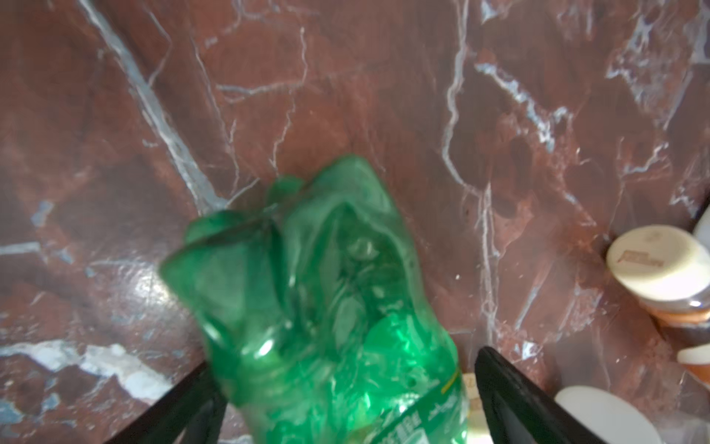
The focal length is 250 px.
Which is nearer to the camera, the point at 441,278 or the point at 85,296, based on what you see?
the point at 85,296

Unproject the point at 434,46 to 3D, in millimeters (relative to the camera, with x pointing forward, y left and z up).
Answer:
(97, -32, 64)

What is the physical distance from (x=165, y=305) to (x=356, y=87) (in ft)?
0.331

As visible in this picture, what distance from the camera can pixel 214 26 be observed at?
7.9cm

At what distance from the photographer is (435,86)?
0.329 feet

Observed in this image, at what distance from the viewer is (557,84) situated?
0.114 meters

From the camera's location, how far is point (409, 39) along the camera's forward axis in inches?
3.72

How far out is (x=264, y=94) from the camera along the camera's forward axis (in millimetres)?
86

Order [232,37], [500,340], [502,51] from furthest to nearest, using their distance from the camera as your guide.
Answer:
[500,340] → [502,51] → [232,37]

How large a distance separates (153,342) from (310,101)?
9.8 centimetres

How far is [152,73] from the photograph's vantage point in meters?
0.077

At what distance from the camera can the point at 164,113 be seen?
0.261ft

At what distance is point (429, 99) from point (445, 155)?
0.022m

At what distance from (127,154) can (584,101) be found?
190 mm

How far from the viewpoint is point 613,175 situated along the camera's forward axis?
132 millimetres

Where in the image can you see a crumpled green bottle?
[307,292]

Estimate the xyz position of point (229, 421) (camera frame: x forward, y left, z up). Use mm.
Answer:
(101, 51, -76)

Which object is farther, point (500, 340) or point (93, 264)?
point (500, 340)
